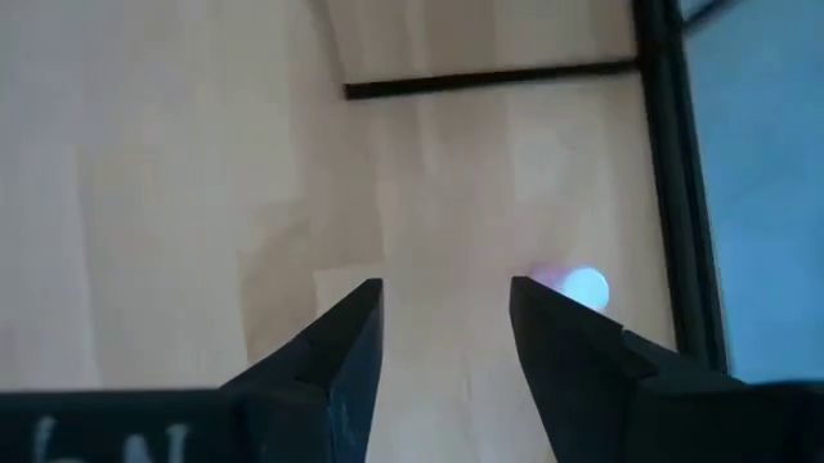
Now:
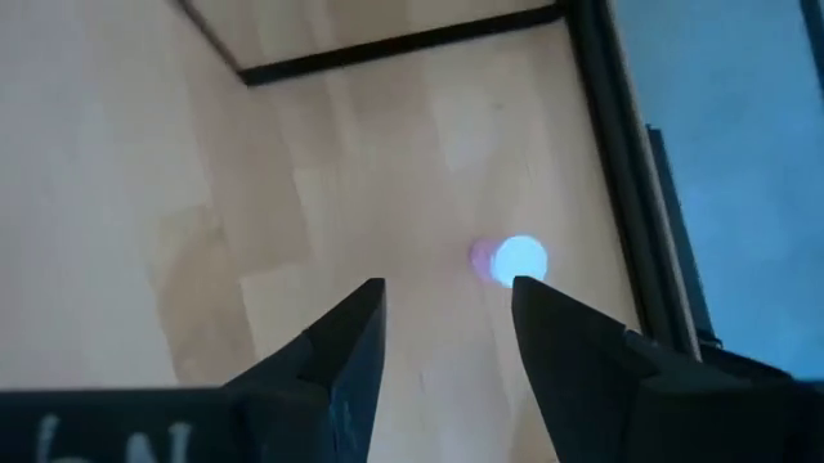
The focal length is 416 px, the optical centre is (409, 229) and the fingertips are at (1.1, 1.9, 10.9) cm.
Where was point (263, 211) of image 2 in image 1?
[344, 214]
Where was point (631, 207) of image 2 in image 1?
[685, 254]
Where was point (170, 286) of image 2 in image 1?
[253, 273]
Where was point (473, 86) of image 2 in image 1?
[548, 125]
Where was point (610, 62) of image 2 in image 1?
[682, 120]
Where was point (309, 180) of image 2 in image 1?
[389, 191]
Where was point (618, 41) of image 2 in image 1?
[690, 102]
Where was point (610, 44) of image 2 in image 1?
[684, 103]
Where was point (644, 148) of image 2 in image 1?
[705, 203]
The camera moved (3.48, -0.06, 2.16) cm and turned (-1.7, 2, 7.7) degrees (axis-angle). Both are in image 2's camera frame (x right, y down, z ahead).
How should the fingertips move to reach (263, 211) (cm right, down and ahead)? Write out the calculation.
In image 1: (344, 214)
Lens distortion: small
With the camera's turn undone = (344, 214) rotated by (1.7, -2, -7.7) degrees = (327, 211)
Disparity in x = 327 − 263 = 64 px
Pixels from centre = 327 − 409 = -82 px
Depth = (focal length × move right − pixels from centre × move ahead) / disparity = (416 × 3.48 − (-82) × 2.16) / 64 = (1447.68 − (-177.12)) / 64 = 1624.8 / 64 = 25.4 cm
Right of the camera = (x − centre x) × depth / focal length = (263 − 409) × 25.4 / 416 = -8.9 cm
Down from the camera = (y − centre y) × depth / focal length = (211 − 229) × 25.4 / 416 = -1.1 cm
Offset = (right, down, depth) − fingertips = (-8.9, -1.1, 25.4) − (1.1, 1.9, 10.9) = (-10.0, -3.0, 14.5) cm
Between the fingers? no
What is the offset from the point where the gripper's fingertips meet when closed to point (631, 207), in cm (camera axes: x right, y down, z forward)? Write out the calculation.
In image 1: (685, 254)
Lens distortion: small
With the camera's turn undone = (685, 254) rotated by (1.7, -2, -7.7) degrees = (665, 206)
Disparity in x = 665 − 631 = 34 px
Pixels from centre = 665 − 409 = 256 px
Depth = (focal length × move right − pixels from centre × move ahead) / disparity = (416 × 3.48 − 256 × 2.16) / 34 = (1447.68 − 552.96) / 34 = 894.72 / 34 = 26.3 cm
Right of the camera = (x − centre x) × depth / focal length = (631 − 409) × 26.3 / 416 = 14.0 cm
Down from the camera = (y − centre y) × depth / focal length = (207 − 229) × 26.3 / 416 = -1.4 cm
Offset = (right, down, depth) − fingertips = (14.0, -1.4, 26.3) − (1.1, 1.9, 10.9) = (12.9, -3.3, 15.4) cm
Between the fingers? no
